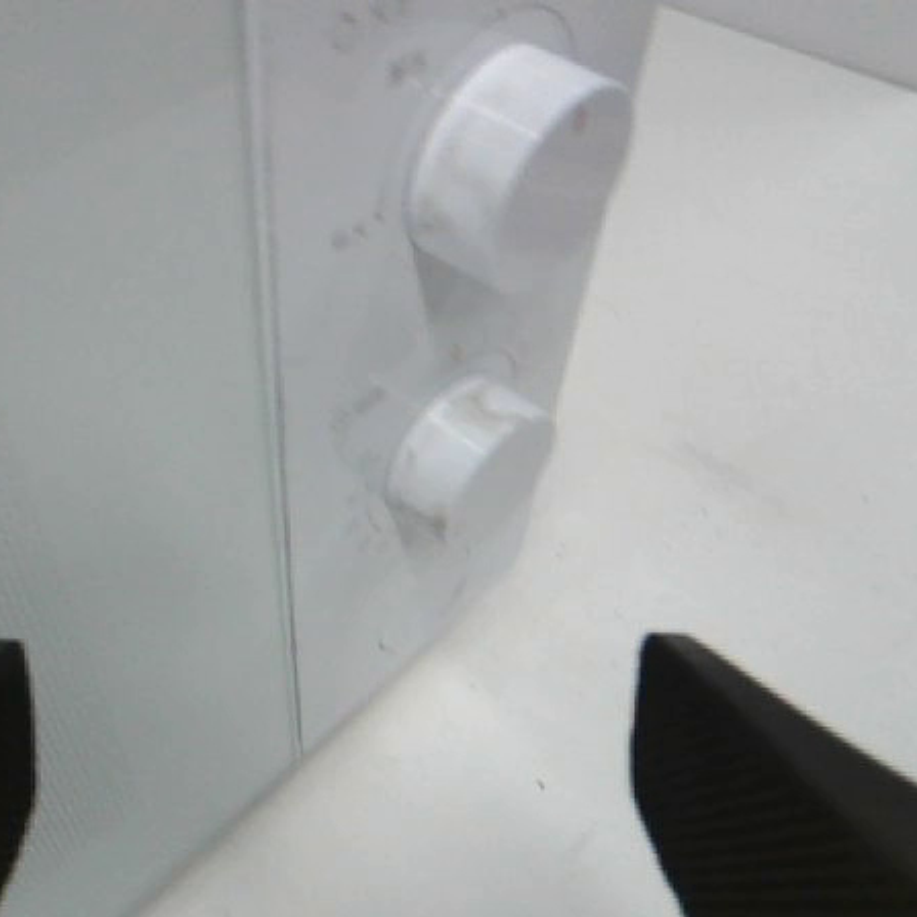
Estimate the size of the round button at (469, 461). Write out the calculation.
Real size ≈ 4.1 cm
Edges: (423, 522), (520, 397)
Size in pixels = √((520 - 423)² + (522 - 397)²) = 158 px
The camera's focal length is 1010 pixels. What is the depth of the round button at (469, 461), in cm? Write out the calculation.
Distance = focal length × real size / size in pixels = 1010 × 4.1 / 158 = 26.2 cm
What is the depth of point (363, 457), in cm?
24.3
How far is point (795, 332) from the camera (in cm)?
46.8
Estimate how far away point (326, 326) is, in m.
0.206
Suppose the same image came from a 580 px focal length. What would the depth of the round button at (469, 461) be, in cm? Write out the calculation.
Distance = focal length × real size / size in pixels = 580 × 4.1 / 158 = 15.1 cm
